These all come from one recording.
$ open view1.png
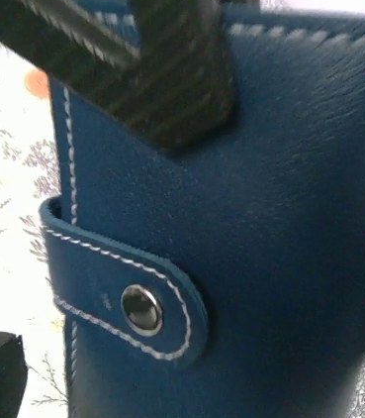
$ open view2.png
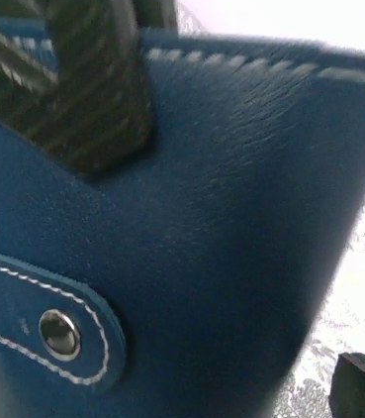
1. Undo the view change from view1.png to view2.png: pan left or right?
left
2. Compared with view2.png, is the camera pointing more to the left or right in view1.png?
left
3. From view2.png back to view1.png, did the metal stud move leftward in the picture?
no
